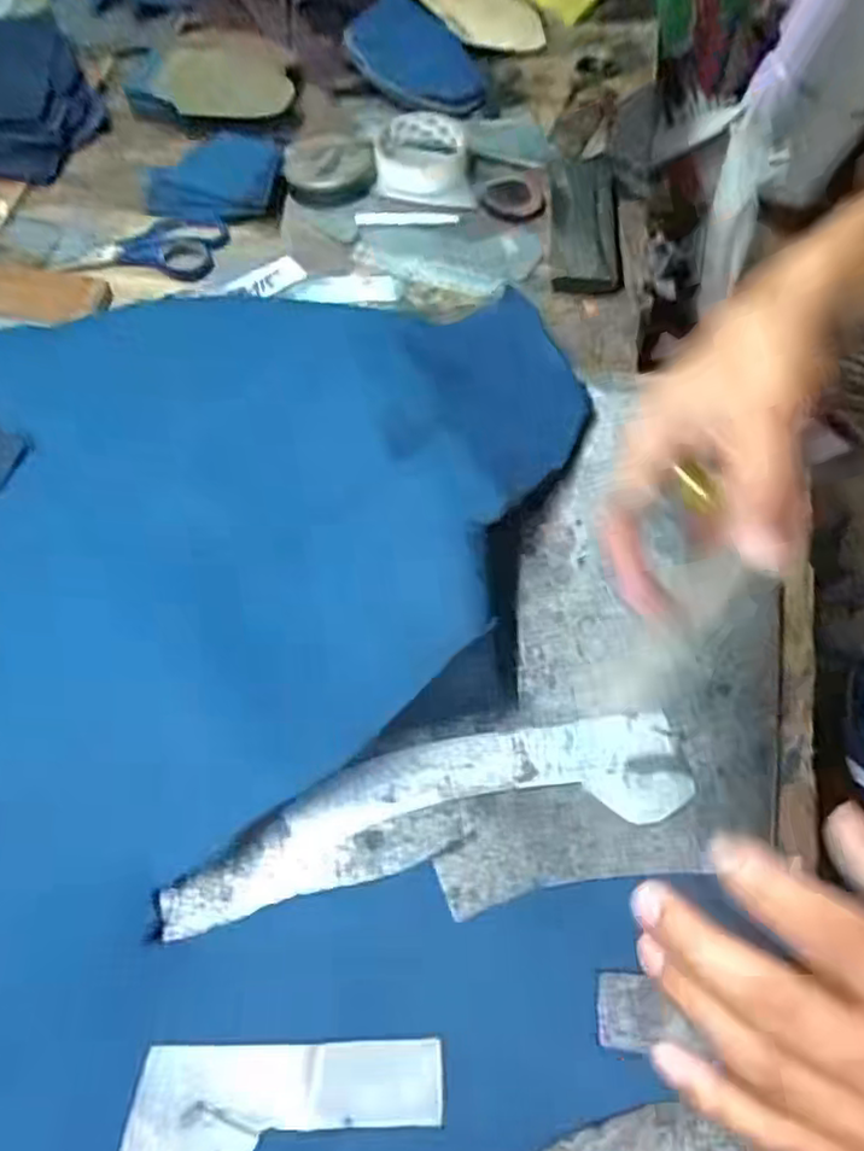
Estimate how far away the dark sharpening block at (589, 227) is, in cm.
65.1
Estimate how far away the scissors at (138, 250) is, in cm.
66.0
